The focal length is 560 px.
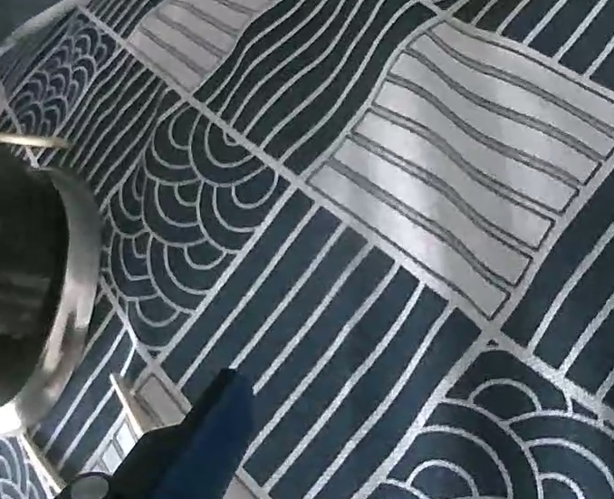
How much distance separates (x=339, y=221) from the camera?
0.517ft

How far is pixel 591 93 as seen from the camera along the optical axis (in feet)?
0.441

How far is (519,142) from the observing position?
14.0 centimetres

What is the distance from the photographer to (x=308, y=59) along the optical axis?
18.8 cm

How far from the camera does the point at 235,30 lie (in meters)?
0.215

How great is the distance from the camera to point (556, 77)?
141mm

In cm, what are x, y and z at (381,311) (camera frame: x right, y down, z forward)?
(1.9, 1.6, 14.2)

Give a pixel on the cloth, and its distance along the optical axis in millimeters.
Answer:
(538, 167), 135 millimeters

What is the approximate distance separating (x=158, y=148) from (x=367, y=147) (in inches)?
3.51

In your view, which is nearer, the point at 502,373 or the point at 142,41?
the point at 502,373

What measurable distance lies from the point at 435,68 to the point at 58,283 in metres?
0.150

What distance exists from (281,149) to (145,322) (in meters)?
0.072

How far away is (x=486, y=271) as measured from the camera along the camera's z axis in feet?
0.434

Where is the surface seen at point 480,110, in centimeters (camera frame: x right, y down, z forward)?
(4.8, -3.9, 14.9)

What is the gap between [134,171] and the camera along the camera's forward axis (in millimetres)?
211

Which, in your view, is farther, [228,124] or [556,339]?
[228,124]

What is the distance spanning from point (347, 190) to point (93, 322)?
107 mm
